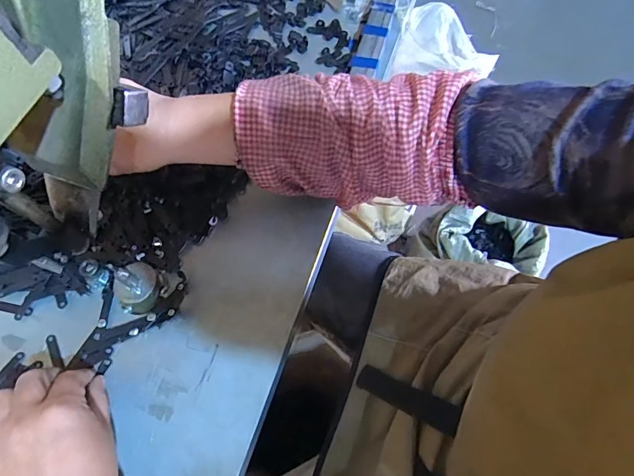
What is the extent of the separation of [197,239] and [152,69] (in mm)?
227

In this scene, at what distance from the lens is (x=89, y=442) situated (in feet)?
0.877

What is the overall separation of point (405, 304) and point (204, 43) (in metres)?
0.435

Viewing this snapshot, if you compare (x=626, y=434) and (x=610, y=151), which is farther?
(x=610, y=151)

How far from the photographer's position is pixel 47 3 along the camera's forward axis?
0.190 m

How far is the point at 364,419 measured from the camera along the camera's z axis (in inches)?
21.52

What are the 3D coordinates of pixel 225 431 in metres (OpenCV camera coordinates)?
(-0.077, 0.162, 0.332)

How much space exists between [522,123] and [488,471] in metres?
0.243

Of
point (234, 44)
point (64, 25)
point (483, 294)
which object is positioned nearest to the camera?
point (64, 25)

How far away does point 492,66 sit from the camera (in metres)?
1.183

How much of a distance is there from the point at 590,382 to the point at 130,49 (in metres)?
0.575

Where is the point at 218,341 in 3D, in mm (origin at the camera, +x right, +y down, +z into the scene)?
(-90, 95, 363)

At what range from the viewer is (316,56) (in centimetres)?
50.3

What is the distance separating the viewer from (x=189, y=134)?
12.87 inches

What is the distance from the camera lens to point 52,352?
0.361m

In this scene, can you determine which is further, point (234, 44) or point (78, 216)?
point (234, 44)

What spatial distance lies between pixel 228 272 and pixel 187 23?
338 mm

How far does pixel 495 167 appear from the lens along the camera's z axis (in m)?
0.295

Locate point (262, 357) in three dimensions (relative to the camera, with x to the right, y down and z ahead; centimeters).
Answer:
(-4.9, 10.7, 35.7)

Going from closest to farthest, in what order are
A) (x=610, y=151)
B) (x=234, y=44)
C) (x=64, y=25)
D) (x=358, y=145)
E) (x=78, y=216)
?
(x=64, y=25)
(x=610, y=151)
(x=78, y=216)
(x=358, y=145)
(x=234, y=44)

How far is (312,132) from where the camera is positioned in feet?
1.081

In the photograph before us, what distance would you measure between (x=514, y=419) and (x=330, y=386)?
60.5 centimetres

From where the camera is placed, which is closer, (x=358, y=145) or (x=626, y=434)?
(x=626, y=434)
